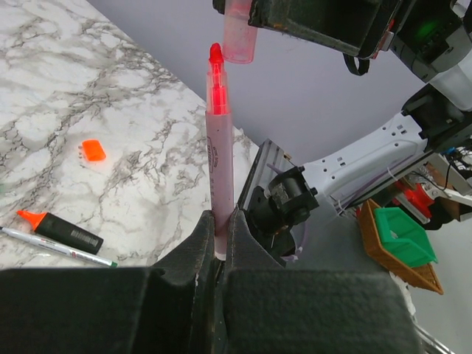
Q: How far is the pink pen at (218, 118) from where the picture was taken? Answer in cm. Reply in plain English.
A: The pink pen at (218, 118) sits about 11.4 centimeters away.
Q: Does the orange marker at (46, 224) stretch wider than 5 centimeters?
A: No.
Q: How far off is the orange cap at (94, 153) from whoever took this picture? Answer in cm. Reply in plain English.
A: I'd say 44.0 centimeters.
